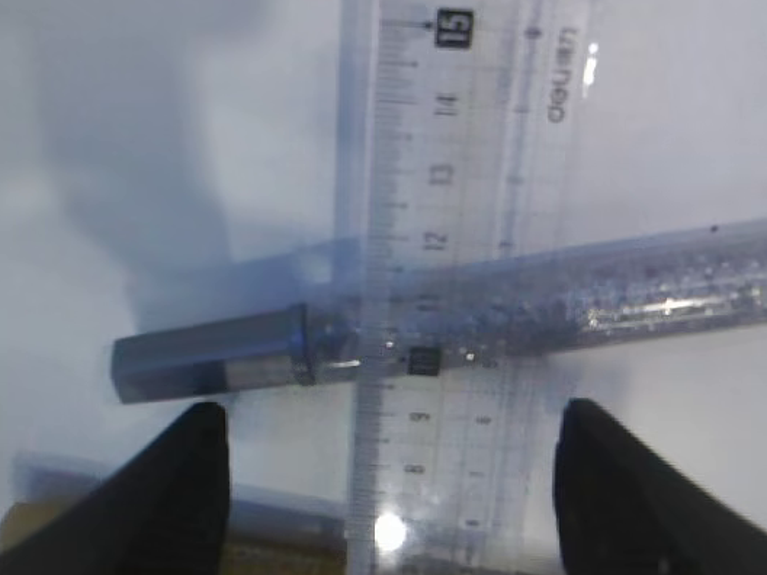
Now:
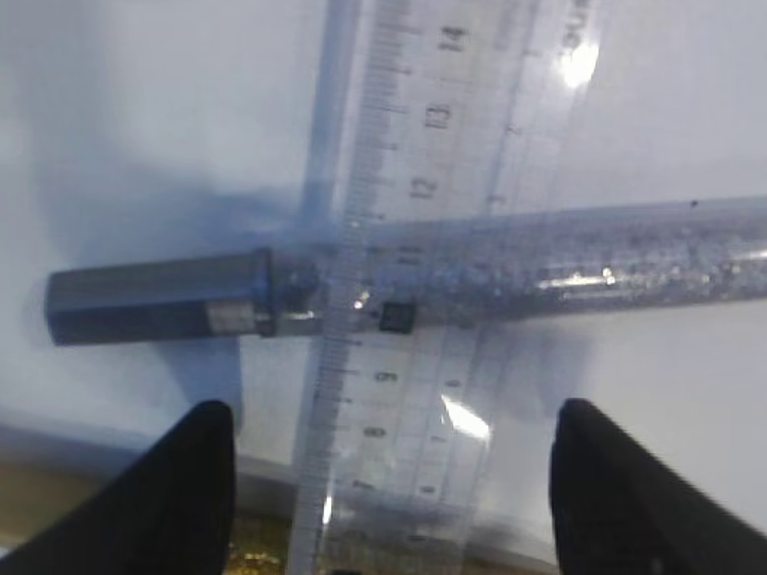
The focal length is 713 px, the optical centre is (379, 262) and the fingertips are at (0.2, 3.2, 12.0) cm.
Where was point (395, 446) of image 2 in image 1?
[435, 482]
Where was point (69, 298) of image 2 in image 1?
[131, 360]
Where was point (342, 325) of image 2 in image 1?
[372, 371]
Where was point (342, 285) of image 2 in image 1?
[369, 334]
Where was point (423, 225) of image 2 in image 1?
[439, 274]
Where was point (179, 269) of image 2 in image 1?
[224, 329]
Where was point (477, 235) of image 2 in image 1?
[491, 279]
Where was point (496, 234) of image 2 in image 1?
[509, 277]
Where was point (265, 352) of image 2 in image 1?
[311, 400]
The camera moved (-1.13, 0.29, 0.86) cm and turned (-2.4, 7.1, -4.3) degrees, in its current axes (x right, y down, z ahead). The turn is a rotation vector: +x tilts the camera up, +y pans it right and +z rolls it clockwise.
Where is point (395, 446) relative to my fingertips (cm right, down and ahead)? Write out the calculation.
Match in image 1: (435, 482)
Lens distortion: small
With the camera's turn undone = (435, 482) rotated by (2.4, -7.1, 4.3) degrees = (331, 450)
Parallax in x = 331 − 395 = -64 px
Pixels from centre = 331 − 379 = -48 px
Depth = (focal length × move right − pixels from centre × move ahead) ÷ parallax = (713 × (-1.13) − (-48) × 0.86) ÷ (-64) = (-805.69 − (-41.28)) ÷ (-64) = -764.41 ÷ (-64) = 11.9 cm
Right of the camera = (x − centre x) × depth ÷ focal length = (395 − 379) × 11.9 ÷ 713 = 0.3 cm
Down from the camera = (y − centre y) × depth ÷ focal length = (446 − 262) × 11.9 ÷ 713 = 3.1 cm
From the fingertips = (right, down, depth) − fingertips = (0.3, 3.1, 11.9) − (0.2, 3.2, 12.0) = (0.1, -0.1, -0.1) cm
Would the fingertips close on that exact spot? yes
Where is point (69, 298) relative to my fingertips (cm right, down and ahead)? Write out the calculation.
Match in image 1: (131, 360)
Lens distortion: small
With the camera's turn undone = (131, 360) rotated by (2.4, -7.1, 4.3) degrees = (22, 311)
Parallax in x = 22 − 69 = -47 px
Pixels from centre = 22 − 379 = -357 px
Depth = (focal length × move right − pixels from centre × move ahead) ÷ parallax = (713 × (-1.13) − (-357) × 0.86) ÷ (-47) = (-805.69 − (-307.02)) ÷ (-47) = -498.67 ÷ (-47) = 10.6 cm
Right of the camera = (x − centre x) × depth ÷ focal length = (69 − 379) × 10.6 ÷ 713 = -4.6 cm
Down from the camera = (y − centre y) × depth ÷ focal length = (298 − 262) × 10.6 ÷ 713 = 0.5 cm
From the fingertips = (right, down, depth) − fingertips = (-4.6, 0.5, 10.6) − (0.2, 3.2, 12.0) = (-4.8, -2.7, -1.4) cm
Would the fingertips close on that exact spot? no
